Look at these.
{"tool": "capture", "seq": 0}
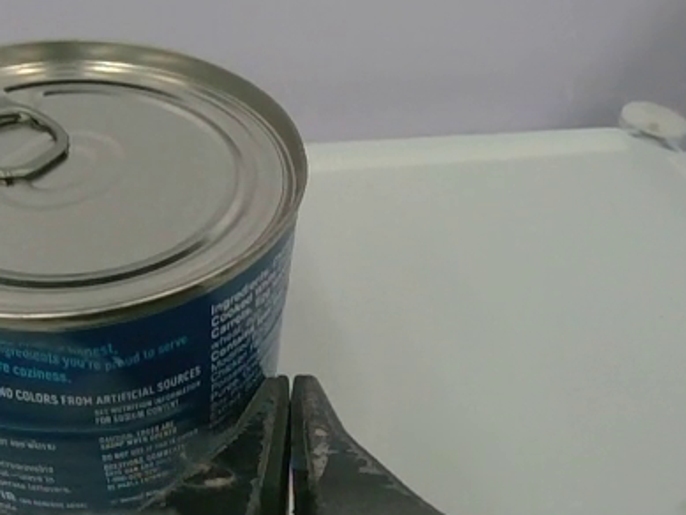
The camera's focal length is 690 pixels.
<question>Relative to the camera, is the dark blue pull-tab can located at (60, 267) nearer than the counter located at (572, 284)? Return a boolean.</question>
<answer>True</answer>
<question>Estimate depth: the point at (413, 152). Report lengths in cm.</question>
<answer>Roughly 33.4 centimetres.</answer>
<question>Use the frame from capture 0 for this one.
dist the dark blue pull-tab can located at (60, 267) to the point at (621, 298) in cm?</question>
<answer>Around 23.0 centimetres.</answer>
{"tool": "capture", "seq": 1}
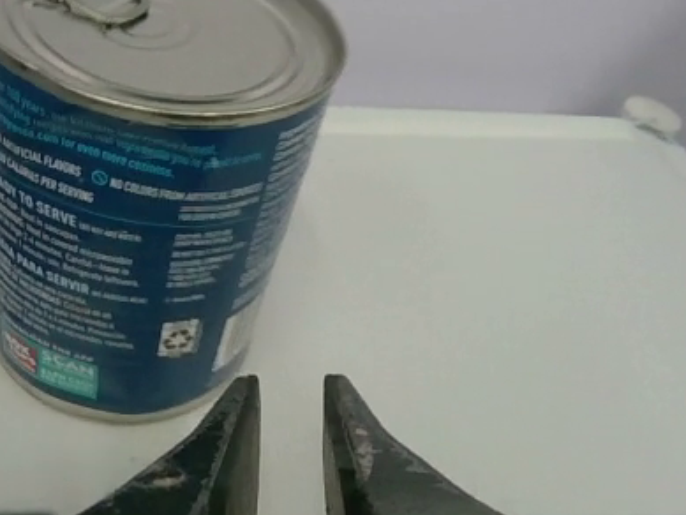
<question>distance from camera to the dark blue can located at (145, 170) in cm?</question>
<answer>Maybe 13.7 centimetres.</answer>
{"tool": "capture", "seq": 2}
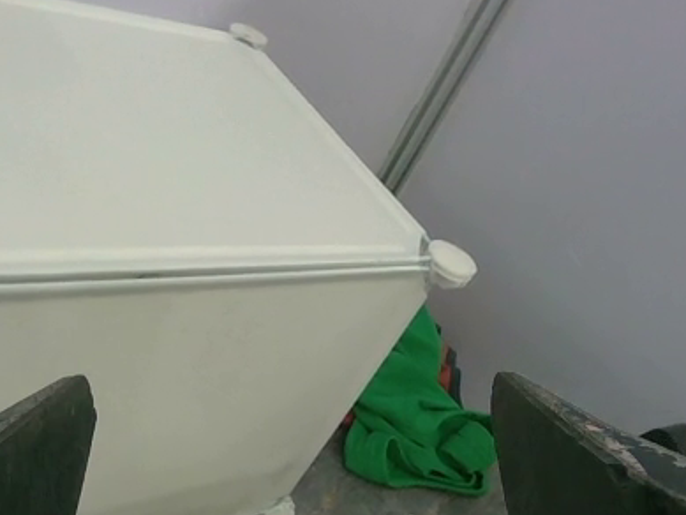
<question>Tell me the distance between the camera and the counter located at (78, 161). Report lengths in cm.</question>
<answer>I'd say 36.8 centimetres.</answer>
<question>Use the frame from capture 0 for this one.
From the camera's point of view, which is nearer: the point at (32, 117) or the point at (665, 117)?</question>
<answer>The point at (32, 117) is the nearer one.</answer>
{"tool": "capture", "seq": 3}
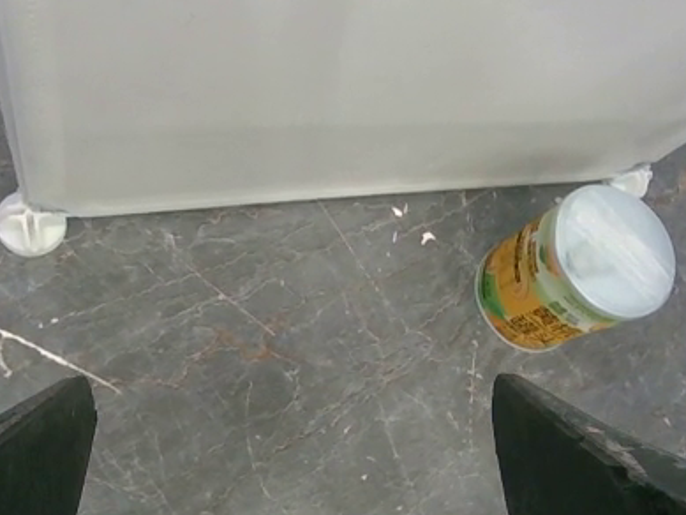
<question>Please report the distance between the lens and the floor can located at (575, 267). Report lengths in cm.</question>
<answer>Roughly 36.4 centimetres.</answer>
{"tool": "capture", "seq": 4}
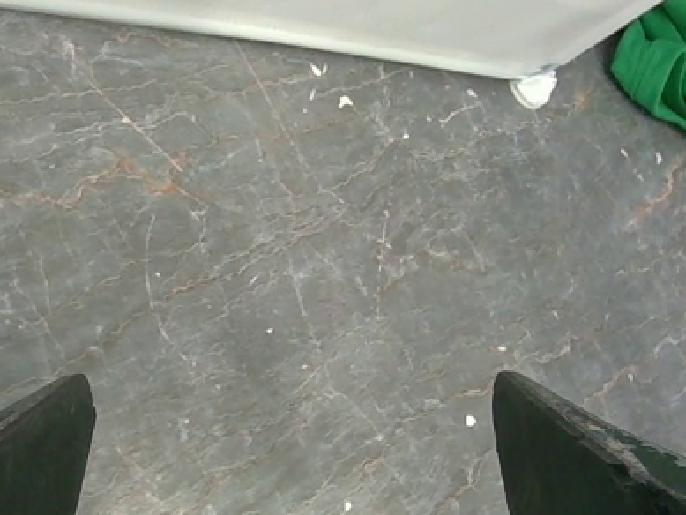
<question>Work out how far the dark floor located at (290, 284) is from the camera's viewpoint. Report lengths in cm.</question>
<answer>I'd say 36.0 centimetres.</answer>
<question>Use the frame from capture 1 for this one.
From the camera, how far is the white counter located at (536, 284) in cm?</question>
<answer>29.2 centimetres.</answer>
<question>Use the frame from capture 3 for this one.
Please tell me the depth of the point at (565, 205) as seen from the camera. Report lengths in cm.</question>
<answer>I'd say 37.5 centimetres.</answer>
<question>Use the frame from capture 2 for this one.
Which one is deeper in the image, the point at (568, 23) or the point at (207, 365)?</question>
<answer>That would be the point at (568, 23).</answer>
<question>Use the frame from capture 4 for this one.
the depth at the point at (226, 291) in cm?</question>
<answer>It's 33.9 centimetres away.</answer>
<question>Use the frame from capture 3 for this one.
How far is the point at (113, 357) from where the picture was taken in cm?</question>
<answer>The camera is 34.7 centimetres from the point at (113, 357).</answer>
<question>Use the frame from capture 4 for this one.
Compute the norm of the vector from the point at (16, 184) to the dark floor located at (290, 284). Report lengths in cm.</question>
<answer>approx 14.0 centimetres</answer>
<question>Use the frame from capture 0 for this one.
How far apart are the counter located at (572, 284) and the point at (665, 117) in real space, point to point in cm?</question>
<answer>They're about 16.3 centimetres apart.</answer>
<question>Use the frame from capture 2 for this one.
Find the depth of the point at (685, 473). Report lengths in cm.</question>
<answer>Depth: 9.2 centimetres.</answer>
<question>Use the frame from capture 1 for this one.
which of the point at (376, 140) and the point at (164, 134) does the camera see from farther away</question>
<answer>The point at (376, 140) is farther.</answer>
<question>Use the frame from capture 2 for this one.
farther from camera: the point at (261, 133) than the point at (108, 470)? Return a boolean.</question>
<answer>True</answer>
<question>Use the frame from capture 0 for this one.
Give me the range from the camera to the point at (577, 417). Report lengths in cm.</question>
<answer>22.9 centimetres, roughly.</answer>
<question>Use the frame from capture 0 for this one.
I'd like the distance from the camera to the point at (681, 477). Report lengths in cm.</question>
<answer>I'd say 21.7 centimetres.</answer>
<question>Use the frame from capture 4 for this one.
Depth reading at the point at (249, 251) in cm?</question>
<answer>35.3 centimetres.</answer>
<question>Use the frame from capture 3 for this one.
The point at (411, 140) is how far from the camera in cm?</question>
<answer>Roughly 36.6 centimetres.</answer>
